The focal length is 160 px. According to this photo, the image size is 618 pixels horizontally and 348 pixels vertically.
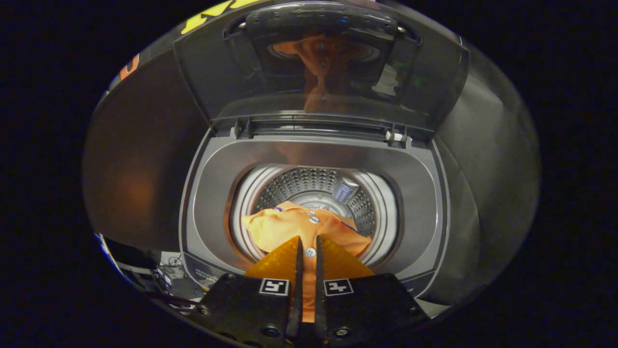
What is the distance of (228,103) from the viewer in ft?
0.574

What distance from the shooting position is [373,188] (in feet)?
0.802

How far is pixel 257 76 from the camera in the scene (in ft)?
0.458

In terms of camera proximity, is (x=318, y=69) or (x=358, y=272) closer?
(x=358, y=272)

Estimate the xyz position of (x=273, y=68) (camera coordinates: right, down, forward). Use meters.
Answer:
(-0.045, -0.141, 0.131)

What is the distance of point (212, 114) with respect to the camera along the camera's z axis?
7.43 inches

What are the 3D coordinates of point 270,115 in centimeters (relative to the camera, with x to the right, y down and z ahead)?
(-6.1, -9.9, 19.9)

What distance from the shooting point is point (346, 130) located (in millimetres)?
211

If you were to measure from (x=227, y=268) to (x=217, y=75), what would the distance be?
0.910ft

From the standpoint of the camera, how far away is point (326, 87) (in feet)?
0.520

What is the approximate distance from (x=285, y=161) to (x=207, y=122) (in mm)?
161

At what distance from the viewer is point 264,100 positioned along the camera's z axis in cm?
17.6

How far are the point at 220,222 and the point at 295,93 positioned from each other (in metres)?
0.238

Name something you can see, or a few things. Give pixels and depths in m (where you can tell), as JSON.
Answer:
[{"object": "perforated steel drum", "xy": [299, 186]}, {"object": "orange buttoned garment", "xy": [289, 224], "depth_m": 0.150}, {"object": "top-loading washing machine", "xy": [217, 179], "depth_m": 0.211}, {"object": "lid hinges", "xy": [398, 137], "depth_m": 0.195}]

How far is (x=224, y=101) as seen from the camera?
170 millimetres

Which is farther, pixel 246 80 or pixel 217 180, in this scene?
pixel 217 180

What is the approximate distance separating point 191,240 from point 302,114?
25.6 centimetres

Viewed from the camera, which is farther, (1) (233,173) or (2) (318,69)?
(1) (233,173)
